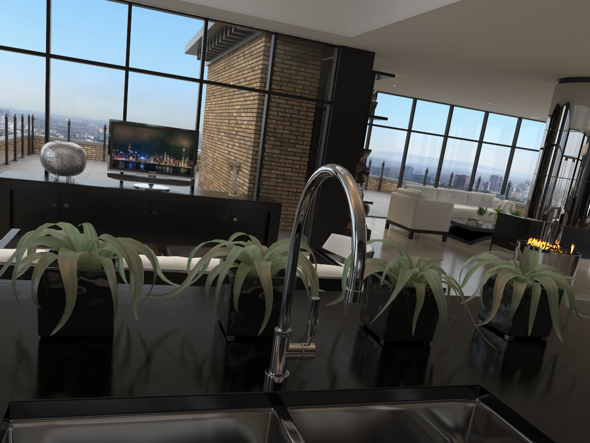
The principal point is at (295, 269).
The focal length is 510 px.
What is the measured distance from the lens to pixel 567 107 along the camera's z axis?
6542 millimetres

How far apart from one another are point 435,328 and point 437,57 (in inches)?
234

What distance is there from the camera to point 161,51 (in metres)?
5.98

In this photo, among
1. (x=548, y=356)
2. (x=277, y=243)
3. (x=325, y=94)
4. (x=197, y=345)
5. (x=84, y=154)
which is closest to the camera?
(x=197, y=345)

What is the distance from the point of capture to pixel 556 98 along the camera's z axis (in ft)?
22.0

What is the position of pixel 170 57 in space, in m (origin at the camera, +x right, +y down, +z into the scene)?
(-1.47, -2.51, 6.03)

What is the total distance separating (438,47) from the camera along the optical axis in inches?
230

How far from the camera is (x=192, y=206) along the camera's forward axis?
5.90 metres

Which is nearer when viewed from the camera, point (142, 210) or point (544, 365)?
point (544, 365)

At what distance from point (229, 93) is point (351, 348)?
577cm

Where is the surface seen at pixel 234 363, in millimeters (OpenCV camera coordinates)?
(-122, 187, 1017)

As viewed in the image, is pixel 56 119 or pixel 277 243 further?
pixel 56 119

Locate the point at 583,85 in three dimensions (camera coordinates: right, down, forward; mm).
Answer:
(3614, -2307, 6362)

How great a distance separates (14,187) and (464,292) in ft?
16.9

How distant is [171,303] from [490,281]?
2.93ft

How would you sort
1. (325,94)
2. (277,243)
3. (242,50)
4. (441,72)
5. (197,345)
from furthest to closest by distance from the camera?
(441,72) → (325,94) → (242,50) → (277,243) → (197,345)

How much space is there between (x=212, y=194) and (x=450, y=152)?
306 inches

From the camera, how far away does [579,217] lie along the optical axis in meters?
6.59

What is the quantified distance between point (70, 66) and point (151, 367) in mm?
5844

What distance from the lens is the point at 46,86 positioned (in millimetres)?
5674

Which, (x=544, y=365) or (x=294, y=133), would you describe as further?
(x=294, y=133)

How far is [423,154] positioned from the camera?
1184 centimetres

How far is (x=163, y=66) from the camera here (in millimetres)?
6032
